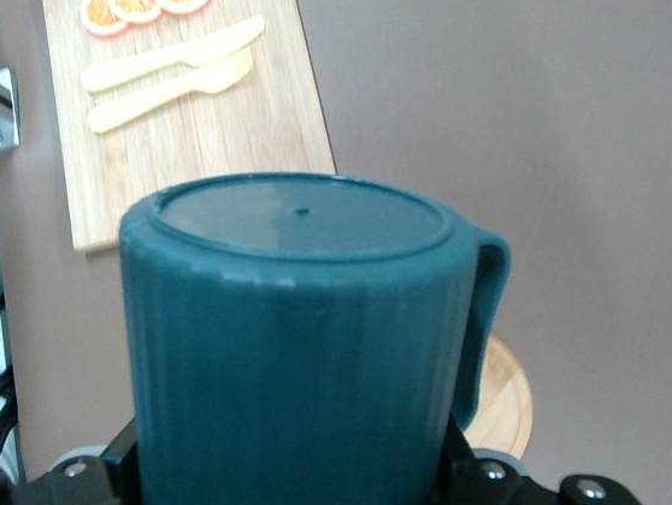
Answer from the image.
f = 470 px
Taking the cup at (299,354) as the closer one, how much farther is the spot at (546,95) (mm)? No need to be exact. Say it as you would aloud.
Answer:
three hundred eighteen millimetres
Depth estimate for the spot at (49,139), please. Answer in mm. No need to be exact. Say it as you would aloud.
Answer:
four hundred thirty-six millimetres
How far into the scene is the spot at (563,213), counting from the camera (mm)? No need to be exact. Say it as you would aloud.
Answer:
three hundred eighty-five millimetres
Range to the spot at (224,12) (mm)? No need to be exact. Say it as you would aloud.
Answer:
four hundred twenty millimetres
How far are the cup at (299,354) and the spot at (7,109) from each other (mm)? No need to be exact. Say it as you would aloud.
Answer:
four hundred eighty-seven millimetres
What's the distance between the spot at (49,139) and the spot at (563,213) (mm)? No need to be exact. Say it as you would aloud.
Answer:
four hundred sixty-eight millimetres
